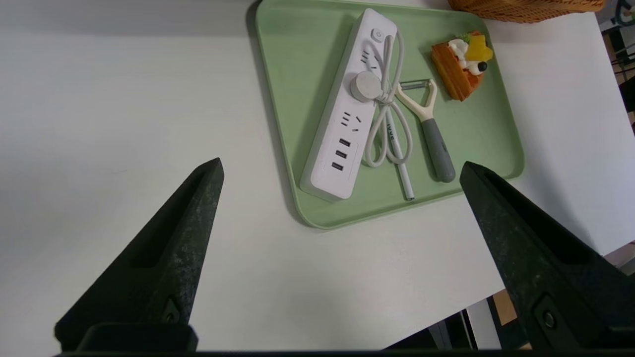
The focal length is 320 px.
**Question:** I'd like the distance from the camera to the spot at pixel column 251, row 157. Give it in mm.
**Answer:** Approximately 326 millimeters

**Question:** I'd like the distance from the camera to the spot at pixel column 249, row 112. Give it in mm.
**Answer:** Approximately 333 millimeters

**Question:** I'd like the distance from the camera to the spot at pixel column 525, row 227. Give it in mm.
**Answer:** Approximately 91 millimeters

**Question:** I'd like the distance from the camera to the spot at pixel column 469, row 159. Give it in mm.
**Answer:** Approximately 446 millimeters

